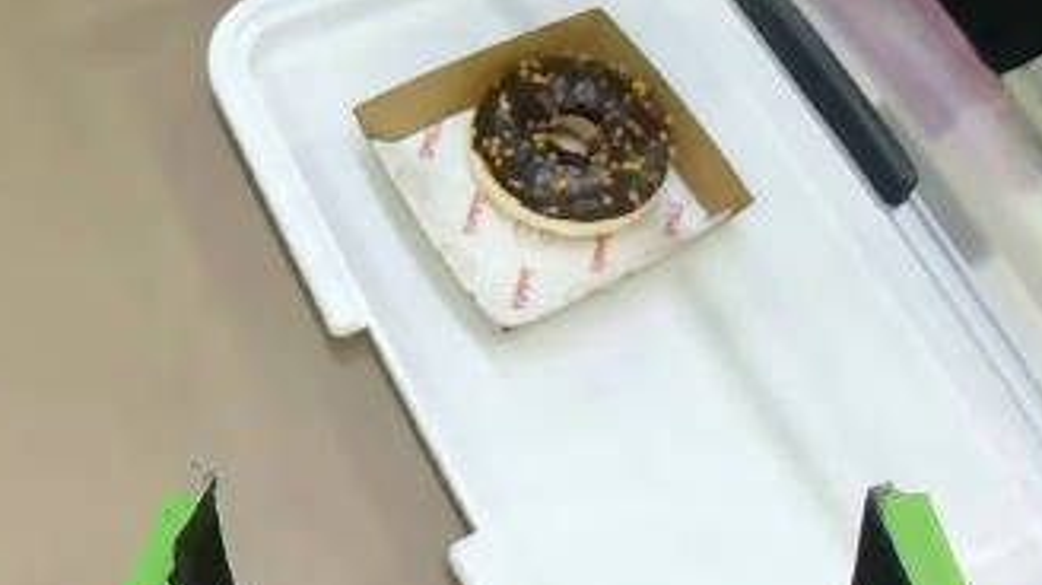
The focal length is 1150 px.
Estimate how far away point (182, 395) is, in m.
0.469
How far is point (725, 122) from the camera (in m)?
0.577
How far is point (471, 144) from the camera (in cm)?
52.3
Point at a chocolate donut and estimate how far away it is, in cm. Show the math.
Position in the image: (570, 141)
Edge pixels: (471, 146), (668, 146)
Size in the image = 668 − 471 = 197 px
True size ≈ 9.1 cm
Depth = focal length × true size / size in the image = 1150 × 9.1 / 197 = 53.1 cm
